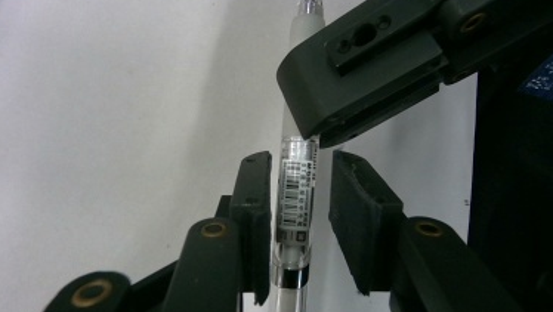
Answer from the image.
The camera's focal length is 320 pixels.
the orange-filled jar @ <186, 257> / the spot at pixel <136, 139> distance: No orange-filled jar in view.
